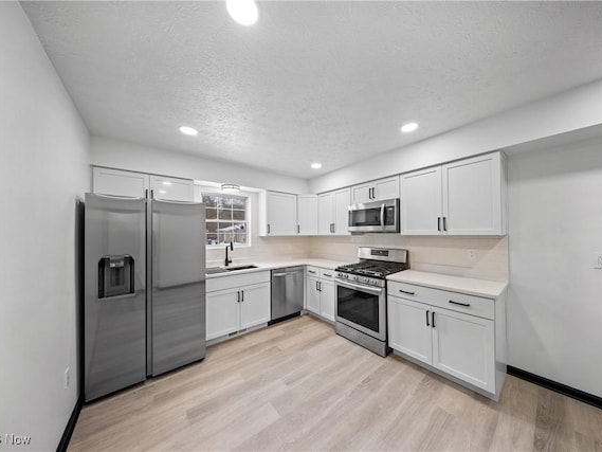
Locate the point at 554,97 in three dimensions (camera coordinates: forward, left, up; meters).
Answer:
(1.71, -2.07, 1.04)

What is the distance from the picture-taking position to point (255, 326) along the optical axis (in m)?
3.26

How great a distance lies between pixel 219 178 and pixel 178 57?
1.98 m

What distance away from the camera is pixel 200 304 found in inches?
102

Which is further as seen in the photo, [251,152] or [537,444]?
[251,152]

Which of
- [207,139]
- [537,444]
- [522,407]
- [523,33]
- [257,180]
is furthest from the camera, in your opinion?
[257,180]

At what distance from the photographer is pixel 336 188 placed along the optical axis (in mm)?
3799

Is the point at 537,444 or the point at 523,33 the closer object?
the point at 523,33

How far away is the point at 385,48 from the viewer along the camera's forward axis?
4.27ft

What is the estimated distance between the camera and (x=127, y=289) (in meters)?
2.19

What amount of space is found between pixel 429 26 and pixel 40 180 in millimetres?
2331

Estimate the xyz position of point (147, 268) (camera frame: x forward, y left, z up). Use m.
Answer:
(2.27, 1.51, -0.42)

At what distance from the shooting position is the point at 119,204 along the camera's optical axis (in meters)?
2.13

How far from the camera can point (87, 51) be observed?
138 cm

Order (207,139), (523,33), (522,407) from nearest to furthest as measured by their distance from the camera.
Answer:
(523,33), (522,407), (207,139)

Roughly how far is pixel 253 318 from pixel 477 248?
9.80ft

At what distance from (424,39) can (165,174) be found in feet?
9.63

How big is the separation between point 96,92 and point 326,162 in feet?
8.44

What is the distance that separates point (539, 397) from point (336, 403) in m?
1.78

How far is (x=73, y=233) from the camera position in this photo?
190 centimetres

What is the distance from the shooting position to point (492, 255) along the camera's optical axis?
2297 millimetres

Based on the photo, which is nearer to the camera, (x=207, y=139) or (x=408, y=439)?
(x=408, y=439)

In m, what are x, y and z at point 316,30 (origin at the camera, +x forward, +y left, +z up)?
(1.20, -0.09, 1.06)
